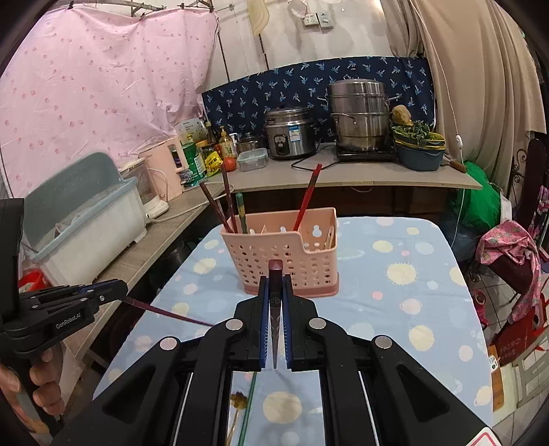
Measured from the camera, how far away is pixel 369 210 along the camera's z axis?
2.815 ft

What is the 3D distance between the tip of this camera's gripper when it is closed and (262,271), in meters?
0.24

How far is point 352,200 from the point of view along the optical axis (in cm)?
83.9

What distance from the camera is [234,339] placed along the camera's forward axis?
73 millimetres

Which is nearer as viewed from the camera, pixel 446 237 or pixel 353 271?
pixel 353 271

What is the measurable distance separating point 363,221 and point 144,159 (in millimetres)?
778

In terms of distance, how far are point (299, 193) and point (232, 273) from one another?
0.52m

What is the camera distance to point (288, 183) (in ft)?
2.54

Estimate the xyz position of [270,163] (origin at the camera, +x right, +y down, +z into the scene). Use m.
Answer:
(-0.029, -0.339, 1.045)

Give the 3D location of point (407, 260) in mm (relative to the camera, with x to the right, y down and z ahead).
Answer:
(277, 63, 385)

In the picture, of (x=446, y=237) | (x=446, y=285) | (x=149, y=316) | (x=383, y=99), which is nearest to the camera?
(x=446, y=285)

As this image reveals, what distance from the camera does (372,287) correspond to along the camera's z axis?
13.97 inches

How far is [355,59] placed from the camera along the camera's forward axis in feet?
2.74

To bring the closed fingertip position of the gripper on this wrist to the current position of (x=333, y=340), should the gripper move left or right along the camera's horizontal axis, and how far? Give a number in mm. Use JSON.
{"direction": "right", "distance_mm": 20}

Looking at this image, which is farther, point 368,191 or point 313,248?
point 368,191

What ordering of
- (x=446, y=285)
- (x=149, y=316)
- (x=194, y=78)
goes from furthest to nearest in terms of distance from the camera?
(x=194, y=78)
(x=149, y=316)
(x=446, y=285)

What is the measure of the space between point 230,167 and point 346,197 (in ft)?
1.98

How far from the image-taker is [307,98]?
105.6 cm

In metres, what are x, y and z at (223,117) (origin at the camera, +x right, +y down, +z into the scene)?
(-0.353, -0.761, 1.263)

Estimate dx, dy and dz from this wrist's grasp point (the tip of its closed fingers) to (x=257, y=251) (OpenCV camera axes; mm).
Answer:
(-31, -3, 209)

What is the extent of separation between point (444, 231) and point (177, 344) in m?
1.20

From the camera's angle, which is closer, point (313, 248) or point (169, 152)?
point (313, 248)

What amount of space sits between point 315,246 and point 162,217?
55.8 cm

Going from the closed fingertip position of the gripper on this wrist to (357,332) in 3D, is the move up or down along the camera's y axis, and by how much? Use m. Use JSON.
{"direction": "down", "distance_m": 0.123}

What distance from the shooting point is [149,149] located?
27.47 inches

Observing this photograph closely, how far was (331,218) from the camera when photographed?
0.34 meters

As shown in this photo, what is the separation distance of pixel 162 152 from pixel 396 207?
1.02 meters
